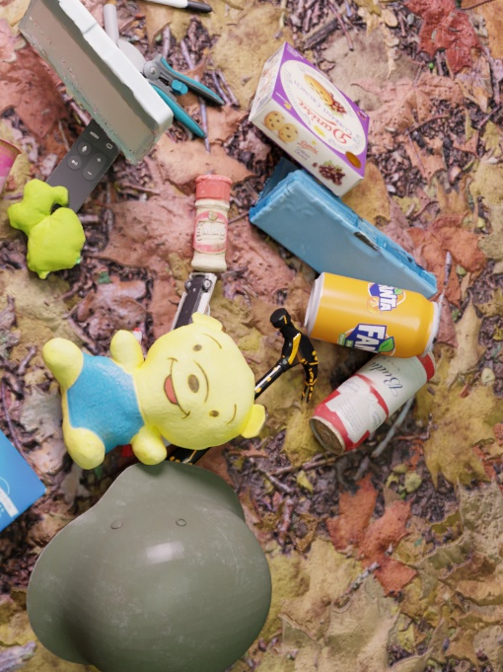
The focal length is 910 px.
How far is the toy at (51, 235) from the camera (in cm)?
95.9
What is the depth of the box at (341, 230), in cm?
109.8
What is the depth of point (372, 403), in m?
1.06
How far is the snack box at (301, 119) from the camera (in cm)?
105.2
